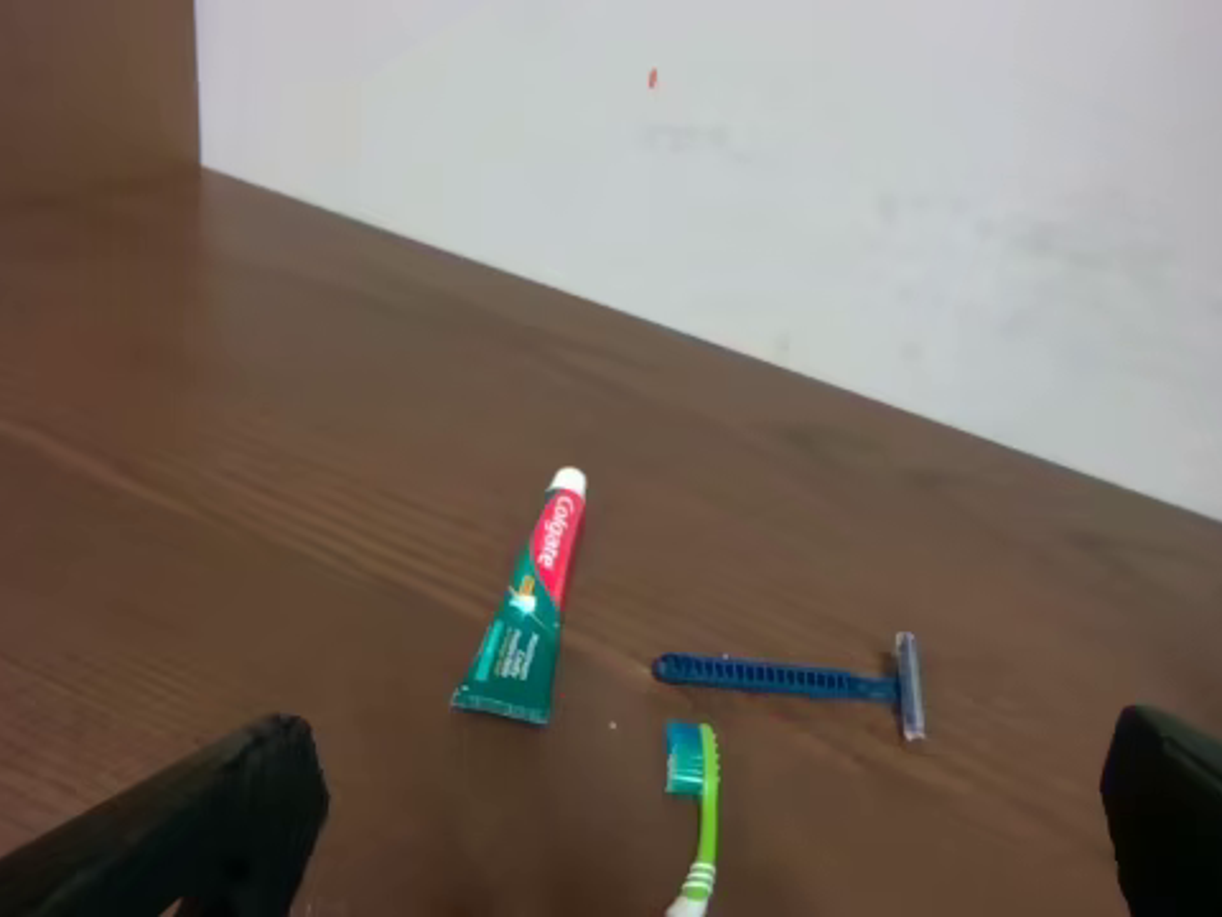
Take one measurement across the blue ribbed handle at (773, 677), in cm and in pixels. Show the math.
Physical span ≈ 10.7 cm
Endpoints: (653, 665), (898, 691)
Span in the image = √((898 − 653)² + (691 − 665)²) = 246 px
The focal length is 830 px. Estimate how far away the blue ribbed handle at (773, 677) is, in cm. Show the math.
Depth = focal length × physical span ÷ span in the image = 830 × 10.7 ÷ 246 = 36.1 cm
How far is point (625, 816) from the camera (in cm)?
27.6
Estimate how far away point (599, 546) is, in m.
0.394
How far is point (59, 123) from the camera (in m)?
0.548
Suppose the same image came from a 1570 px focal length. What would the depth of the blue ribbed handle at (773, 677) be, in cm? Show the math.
Depth = focal length × physical span ÷ span in the image = 1570 × 10.7 ÷ 246 = 68.3 cm
